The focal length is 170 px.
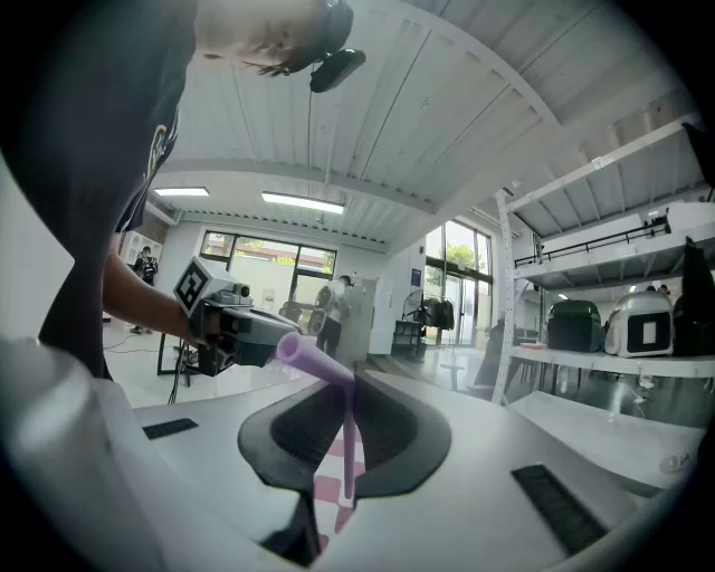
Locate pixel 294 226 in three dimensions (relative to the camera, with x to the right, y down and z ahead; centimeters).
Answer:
(-140.1, -132.7, 350.8)

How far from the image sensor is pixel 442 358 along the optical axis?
321.2cm

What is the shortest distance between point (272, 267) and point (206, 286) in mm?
3872

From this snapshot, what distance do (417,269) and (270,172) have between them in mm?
3567

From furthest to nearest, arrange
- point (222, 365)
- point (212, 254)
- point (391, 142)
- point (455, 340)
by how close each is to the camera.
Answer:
point (455, 340) > point (212, 254) > point (391, 142) > point (222, 365)

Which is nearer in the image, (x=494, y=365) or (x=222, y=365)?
(x=222, y=365)

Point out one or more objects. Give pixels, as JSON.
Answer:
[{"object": "straw", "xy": [324, 365]}]

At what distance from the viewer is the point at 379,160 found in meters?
1.697

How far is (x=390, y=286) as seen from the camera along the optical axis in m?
3.797

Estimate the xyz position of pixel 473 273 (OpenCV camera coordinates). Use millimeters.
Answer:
(3628, -397, 4677)

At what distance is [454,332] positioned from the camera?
166.45 inches

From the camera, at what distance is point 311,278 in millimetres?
3875

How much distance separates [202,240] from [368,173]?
4117 millimetres

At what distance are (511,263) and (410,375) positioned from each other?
217.2 centimetres

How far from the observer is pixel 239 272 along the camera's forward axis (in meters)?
3.397

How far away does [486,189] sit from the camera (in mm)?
1506

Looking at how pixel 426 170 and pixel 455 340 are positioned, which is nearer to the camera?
pixel 426 170

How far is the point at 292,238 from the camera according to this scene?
3.688 m
